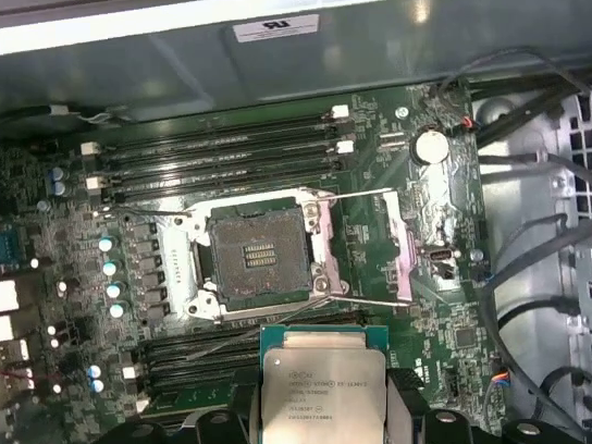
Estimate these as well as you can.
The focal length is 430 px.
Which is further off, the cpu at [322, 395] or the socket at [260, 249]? the socket
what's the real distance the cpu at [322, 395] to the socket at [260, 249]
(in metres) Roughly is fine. around 0.13 meters
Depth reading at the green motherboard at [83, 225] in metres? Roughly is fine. around 0.27 meters
